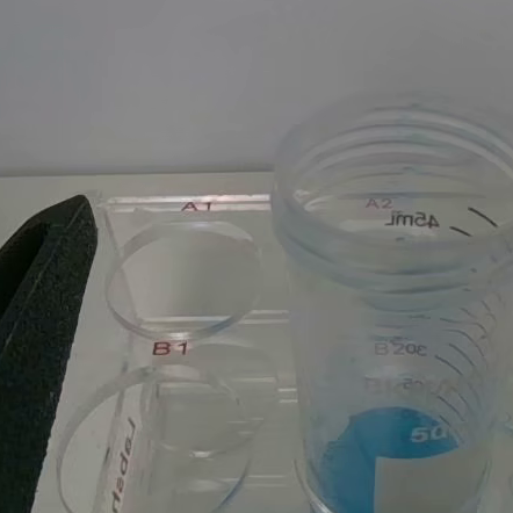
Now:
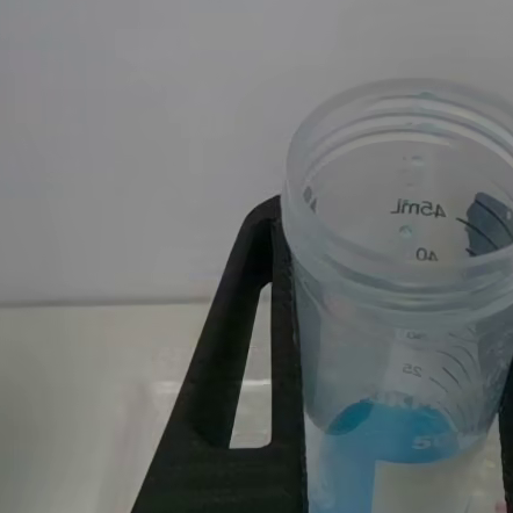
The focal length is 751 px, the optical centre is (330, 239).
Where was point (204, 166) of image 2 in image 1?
out of view
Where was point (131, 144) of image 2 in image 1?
out of view
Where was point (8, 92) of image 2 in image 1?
out of view
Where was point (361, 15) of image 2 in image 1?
out of view
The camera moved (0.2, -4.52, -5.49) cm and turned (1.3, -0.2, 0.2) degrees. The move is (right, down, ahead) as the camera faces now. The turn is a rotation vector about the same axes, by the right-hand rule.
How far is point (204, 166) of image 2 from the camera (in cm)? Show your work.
Same point in image 1: out of view, so can't triangulate
Estimated depth ≈ 29.1 cm
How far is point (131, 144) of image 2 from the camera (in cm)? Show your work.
Same point in image 1: out of view, so can't triangulate
Estimated depth ≈ 28.3 cm
